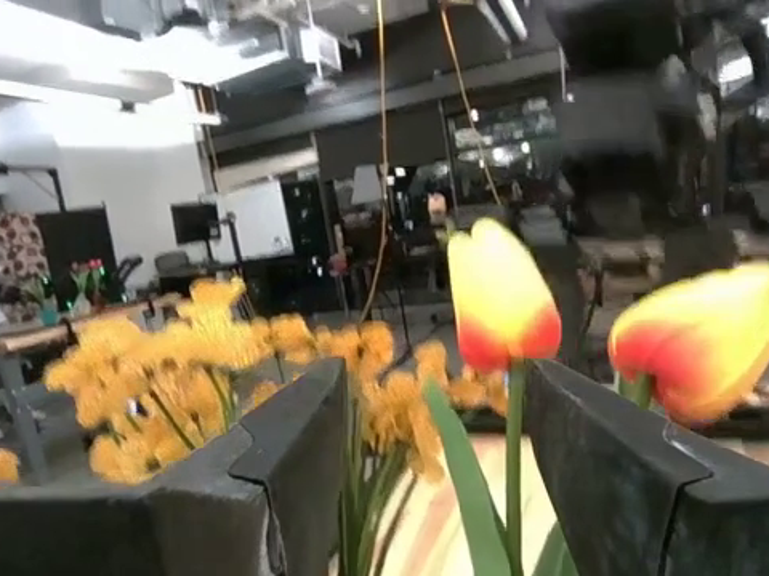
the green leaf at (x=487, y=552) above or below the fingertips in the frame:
below
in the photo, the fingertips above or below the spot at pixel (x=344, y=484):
above
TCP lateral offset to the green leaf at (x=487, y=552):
2cm right
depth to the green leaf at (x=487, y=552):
16cm
